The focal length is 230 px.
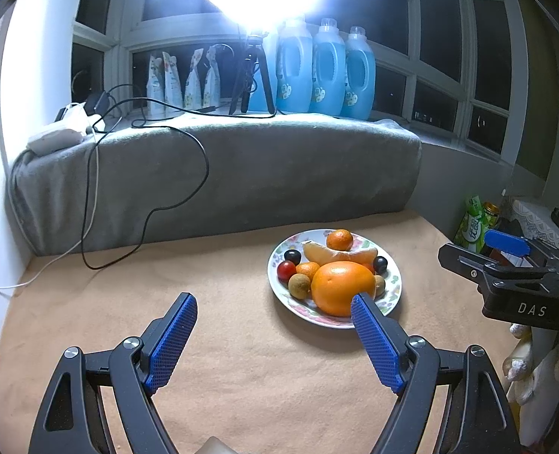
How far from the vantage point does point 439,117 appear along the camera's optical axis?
4.224 ft

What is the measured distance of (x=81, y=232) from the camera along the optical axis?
0.993ft

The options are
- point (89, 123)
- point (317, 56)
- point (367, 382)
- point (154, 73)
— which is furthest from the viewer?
point (154, 73)

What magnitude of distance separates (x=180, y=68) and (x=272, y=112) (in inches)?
20.49

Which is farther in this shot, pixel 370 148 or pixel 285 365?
pixel 370 148

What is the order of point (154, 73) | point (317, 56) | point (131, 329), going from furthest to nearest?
point (154, 73) → point (317, 56) → point (131, 329)

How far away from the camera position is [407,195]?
46.4 cm

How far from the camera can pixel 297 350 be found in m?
0.225

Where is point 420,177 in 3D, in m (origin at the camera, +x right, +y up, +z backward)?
(0.334, 0.119, -0.469)

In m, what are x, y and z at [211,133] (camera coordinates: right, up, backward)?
(-0.096, 0.133, -0.301)

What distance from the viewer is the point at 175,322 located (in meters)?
0.085

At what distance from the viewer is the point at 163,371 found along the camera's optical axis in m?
0.065

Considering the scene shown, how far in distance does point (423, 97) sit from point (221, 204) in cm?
157.5

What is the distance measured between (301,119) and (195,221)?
0.784 ft

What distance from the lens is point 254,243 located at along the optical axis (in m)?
0.382

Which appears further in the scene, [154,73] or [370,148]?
[154,73]

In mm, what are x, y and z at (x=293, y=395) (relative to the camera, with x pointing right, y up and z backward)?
(14, -160, -179)

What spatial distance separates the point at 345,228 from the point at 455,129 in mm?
1827

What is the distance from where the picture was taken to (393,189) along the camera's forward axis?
44.7 cm

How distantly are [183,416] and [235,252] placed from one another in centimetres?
25.2

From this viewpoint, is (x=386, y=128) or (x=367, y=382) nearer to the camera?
(x=367, y=382)

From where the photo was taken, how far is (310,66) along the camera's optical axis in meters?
0.490

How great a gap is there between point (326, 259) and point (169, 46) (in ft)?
3.437
